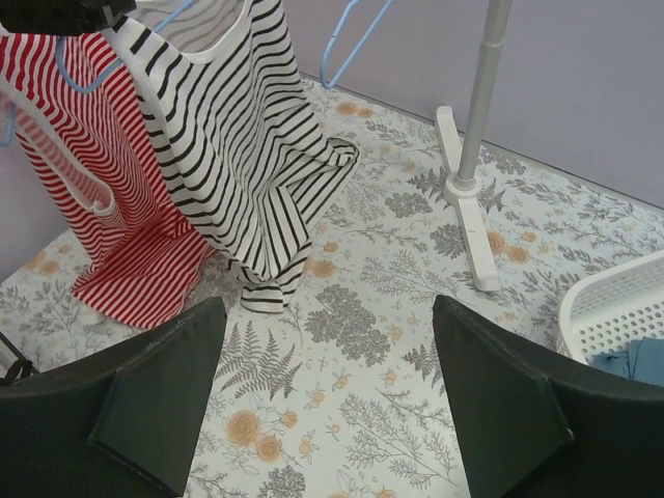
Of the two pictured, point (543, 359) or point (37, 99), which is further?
point (37, 99)

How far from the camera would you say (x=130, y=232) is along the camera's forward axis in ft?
1.866

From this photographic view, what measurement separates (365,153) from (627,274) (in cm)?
43.2

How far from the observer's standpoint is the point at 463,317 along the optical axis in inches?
4.63

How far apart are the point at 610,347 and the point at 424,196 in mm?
328

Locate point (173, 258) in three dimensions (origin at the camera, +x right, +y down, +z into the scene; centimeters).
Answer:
(-23.9, 0.8, 61.2)

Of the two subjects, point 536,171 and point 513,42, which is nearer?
point 513,42

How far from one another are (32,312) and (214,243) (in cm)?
35.3

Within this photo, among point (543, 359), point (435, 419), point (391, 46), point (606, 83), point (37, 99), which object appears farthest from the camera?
point (391, 46)

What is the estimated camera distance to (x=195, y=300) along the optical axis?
0.592 meters

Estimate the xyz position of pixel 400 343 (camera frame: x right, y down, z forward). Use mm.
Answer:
(90, 118, 533)

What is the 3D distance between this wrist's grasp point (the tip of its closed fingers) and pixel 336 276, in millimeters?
446

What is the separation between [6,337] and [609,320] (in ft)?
2.686

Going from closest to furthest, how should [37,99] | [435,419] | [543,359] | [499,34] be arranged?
[543,359] → [37,99] → [499,34] → [435,419]

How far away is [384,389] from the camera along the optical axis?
19.83 inches

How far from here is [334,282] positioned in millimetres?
590

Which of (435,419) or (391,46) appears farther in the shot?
(391,46)

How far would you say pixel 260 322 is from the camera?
1.857 ft

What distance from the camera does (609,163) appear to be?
63.0 cm

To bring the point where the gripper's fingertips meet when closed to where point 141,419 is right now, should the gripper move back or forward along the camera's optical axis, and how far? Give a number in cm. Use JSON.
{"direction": "back", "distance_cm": 6.4}

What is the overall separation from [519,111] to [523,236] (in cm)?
21.3

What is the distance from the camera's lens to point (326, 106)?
0.803 meters

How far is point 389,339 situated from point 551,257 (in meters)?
0.266

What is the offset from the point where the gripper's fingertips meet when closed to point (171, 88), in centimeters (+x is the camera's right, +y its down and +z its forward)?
(-13.2, -15.6, 18.7)

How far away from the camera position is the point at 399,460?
0.460 metres

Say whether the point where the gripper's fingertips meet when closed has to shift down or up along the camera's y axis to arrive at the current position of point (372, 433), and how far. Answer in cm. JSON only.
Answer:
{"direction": "down", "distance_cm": 19.2}

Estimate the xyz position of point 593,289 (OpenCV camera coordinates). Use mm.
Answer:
(310, 43, 478)
